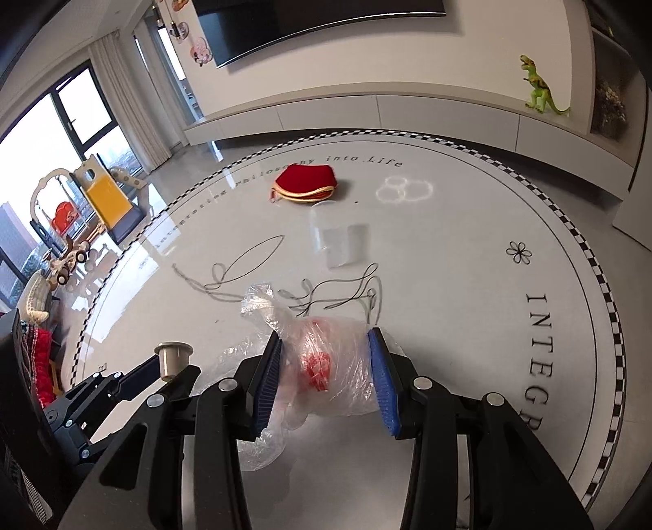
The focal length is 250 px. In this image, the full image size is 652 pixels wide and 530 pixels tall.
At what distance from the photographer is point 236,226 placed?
0.33 metres

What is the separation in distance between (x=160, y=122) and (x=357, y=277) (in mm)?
3772

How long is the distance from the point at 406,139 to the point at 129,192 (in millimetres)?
3059

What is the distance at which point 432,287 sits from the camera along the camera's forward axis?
0.664ft

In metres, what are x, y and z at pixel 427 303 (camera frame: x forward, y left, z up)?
(0.194, -0.083, -0.023)

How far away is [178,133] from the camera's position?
2.65 metres

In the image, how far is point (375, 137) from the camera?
41.3 cm

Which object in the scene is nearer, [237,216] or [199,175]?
[237,216]

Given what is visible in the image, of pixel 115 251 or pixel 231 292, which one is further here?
pixel 115 251

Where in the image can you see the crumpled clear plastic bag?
(326, 358)

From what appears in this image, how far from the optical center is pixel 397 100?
0.87 m

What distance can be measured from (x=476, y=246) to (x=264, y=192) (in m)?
0.31

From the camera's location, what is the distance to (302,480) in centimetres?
12.9

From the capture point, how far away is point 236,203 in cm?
36.9

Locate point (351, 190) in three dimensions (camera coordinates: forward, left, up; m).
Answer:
(0.316, -0.033, 0.111)

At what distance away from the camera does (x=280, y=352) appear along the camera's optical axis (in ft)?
0.35

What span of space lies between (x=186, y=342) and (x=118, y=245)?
1932 mm

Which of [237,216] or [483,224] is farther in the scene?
[237,216]
